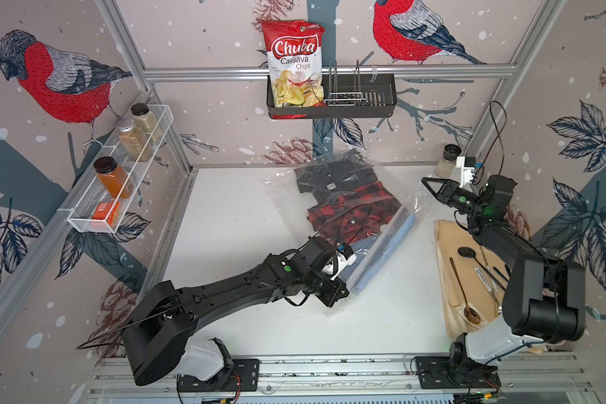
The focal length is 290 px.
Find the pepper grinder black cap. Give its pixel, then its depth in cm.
(450, 152), 112.3 cm
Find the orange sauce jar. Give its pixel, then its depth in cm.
(111, 174), 67.2 cm
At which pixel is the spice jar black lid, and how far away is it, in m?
(138, 109), 0.815 m
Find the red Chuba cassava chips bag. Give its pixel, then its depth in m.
(294, 49), 0.830 m
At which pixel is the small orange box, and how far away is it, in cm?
(103, 211), 67.9 cm
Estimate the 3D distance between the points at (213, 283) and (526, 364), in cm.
84.5
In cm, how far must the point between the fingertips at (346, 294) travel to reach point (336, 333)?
13.6
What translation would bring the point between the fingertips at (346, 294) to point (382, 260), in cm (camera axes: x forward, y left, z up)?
5.0, -10.8, 7.8
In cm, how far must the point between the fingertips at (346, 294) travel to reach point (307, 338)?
17.3
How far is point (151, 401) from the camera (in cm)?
71.7
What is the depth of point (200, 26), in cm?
86.2
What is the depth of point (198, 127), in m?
1.15
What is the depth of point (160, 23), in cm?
85.9
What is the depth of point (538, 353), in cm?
77.1
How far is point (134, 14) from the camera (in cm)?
83.6
